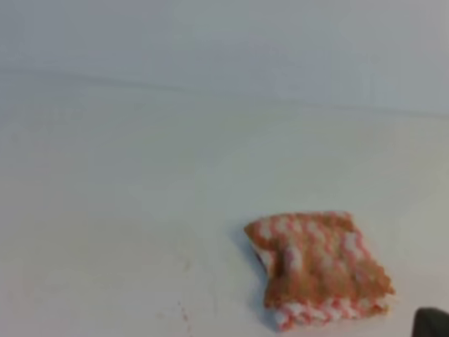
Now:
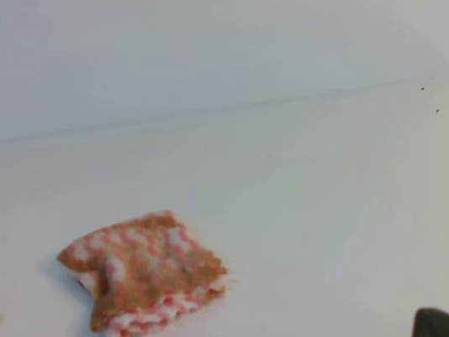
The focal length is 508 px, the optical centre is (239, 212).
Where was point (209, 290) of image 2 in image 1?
[374, 305]
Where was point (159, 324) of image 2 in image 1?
[323, 320]
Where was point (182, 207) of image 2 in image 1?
[359, 210]
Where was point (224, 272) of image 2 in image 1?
[392, 292]
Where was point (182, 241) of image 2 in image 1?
[356, 248]
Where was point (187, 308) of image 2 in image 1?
[350, 315]
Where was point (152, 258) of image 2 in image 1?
[326, 256]
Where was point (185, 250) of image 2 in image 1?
[358, 258]
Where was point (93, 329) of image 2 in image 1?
[265, 305]
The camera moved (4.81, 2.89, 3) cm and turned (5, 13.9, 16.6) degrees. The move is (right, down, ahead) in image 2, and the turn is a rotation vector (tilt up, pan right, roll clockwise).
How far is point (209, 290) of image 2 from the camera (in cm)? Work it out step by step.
Match in image 1: (374, 305)
Lens distortion: small
Corrected for the turn = (374, 305) rotated by (-5, -13.9, -16.6) degrees = (277, 322)
Disparity in x = 277 − 209 = 68 px
Pixels from centre = 277 − 239 = 38 px
Depth = (focal length × move right − pixels from centre × move ahead) / disparity = (508 × 4.81 − 38 × 3) / 68 = (2443.48 − 114) / 68 = 2329.48 / 68 = 34.3 cm
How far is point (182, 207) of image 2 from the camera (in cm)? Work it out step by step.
Match in image 1: (359, 210)
Lens distortion: small
Corrected for the turn = (359, 210) rotated by (-5, -13.9, -16.6) degrees = (236, 238)
Disparity in x = 236 − 182 = 54 px
Pixels from centre = 236 − 239 = -3 px
Depth = (focal length × move right − pixels from centre × move ahead) / disparity = (508 × 4.81 − (-3) × 3) / 54 = (2443.48 − (-9)) / 54 = 2452.48 / 54 = 45.4 cm
